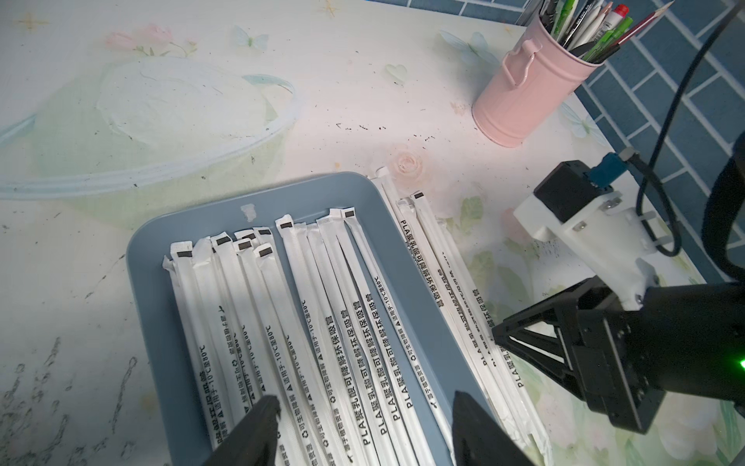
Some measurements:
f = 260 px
Would the gripper have to move left or right to meet the storage box at (150, 299)? Answer in a sentence.
To reach the storage box at (150, 299), the hand has to go left.
How far forward, along the gripper's axis, is the storage box at (150, 299) from the tips of the jaws (mm)? Answer in a sentence.
In the gripper's forward direction, the gap from the tips to the storage box at (150, 299) measures 72 mm.
